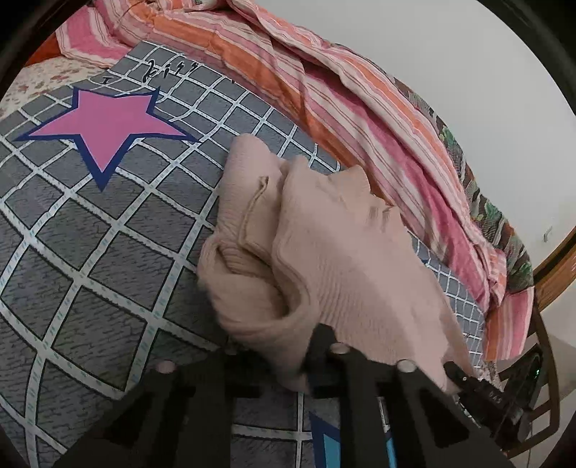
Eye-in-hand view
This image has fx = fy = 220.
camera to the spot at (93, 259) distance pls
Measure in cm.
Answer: 7.6cm
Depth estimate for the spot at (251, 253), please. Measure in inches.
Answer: 4.8in
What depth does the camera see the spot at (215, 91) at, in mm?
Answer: 217mm
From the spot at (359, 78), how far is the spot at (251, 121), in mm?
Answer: 187mm
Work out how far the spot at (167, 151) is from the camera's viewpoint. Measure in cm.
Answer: 15.0cm
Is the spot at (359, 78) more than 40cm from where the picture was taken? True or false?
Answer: false
